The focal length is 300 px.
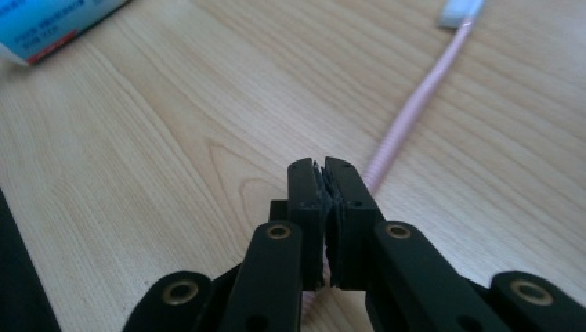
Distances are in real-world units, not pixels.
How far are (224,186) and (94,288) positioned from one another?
0.073 metres

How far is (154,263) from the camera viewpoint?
133 mm

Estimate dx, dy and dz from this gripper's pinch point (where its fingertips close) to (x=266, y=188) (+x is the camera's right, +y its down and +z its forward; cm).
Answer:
(-2.1, 0.4, 2.6)

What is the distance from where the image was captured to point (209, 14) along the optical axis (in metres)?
0.193

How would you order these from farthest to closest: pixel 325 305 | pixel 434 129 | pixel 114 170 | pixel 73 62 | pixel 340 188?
pixel 73 62
pixel 114 170
pixel 434 129
pixel 325 305
pixel 340 188

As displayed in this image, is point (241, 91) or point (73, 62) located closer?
point (241, 91)

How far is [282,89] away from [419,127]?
0.233ft

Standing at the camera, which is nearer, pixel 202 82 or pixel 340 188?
pixel 340 188

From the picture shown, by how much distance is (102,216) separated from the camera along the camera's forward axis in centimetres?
14.7

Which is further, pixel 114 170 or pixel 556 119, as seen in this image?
pixel 114 170

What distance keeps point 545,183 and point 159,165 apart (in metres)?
0.173

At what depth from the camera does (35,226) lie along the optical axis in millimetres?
151

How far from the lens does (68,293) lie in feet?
0.441

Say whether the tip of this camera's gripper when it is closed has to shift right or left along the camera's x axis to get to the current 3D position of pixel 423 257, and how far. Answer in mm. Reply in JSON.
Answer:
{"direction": "right", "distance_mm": 18}

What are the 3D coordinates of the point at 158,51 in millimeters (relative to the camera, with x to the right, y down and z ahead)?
(-84, -71, 187)

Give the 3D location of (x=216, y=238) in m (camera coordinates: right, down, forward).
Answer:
(-0.034, 0.032, 0.133)

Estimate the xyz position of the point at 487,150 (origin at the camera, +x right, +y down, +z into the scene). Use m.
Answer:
(0.084, -0.007, 0.129)

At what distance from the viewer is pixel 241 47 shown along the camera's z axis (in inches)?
6.94

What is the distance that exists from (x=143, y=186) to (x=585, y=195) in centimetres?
19.1

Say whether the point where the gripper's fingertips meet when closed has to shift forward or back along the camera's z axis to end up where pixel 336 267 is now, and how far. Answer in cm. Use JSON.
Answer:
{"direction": "back", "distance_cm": 3.5}

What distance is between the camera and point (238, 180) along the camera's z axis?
0.142m

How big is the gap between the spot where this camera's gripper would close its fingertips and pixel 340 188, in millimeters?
29

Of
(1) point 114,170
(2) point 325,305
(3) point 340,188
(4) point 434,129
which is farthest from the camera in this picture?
(1) point 114,170

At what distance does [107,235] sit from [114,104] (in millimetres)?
79

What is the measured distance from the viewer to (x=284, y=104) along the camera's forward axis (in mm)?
155

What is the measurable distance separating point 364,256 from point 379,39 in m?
0.129

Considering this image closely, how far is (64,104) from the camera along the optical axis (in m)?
0.183
